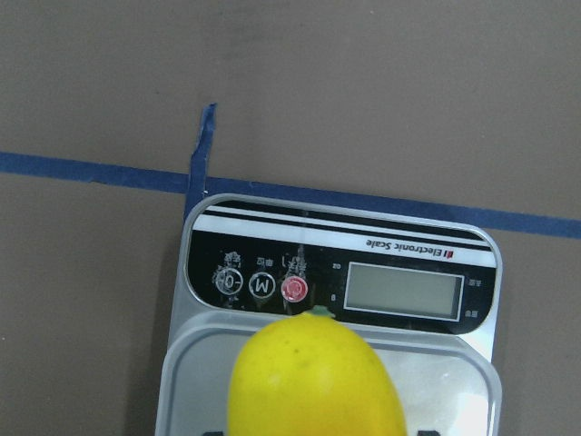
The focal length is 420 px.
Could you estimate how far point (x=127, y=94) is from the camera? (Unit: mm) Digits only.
203
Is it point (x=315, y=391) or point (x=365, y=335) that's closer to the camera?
point (x=315, y=391)
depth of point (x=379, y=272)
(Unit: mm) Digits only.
192
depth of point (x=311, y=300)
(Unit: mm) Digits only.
190
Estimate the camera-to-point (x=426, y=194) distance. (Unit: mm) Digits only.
213
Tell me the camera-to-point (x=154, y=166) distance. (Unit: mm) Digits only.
205
